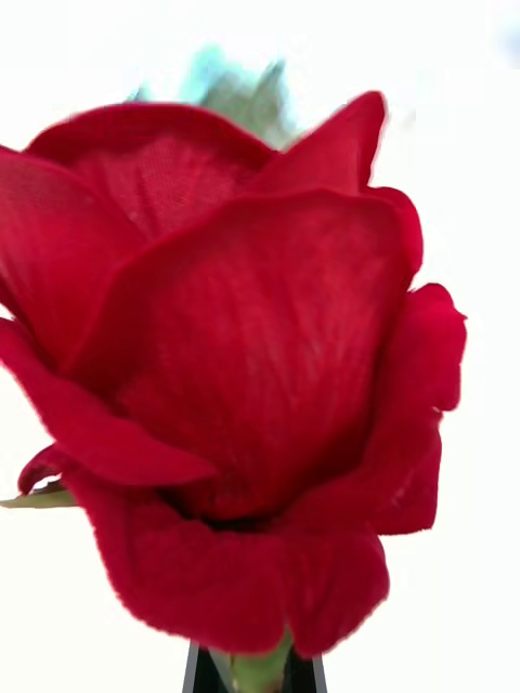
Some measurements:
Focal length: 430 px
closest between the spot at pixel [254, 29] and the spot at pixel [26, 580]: spot at pixel [26, 580]
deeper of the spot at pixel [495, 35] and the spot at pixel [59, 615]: spot at pixel [495, 35]
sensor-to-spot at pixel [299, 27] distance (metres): 0.259
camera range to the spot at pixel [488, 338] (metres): 0.257
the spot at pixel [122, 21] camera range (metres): 0.242
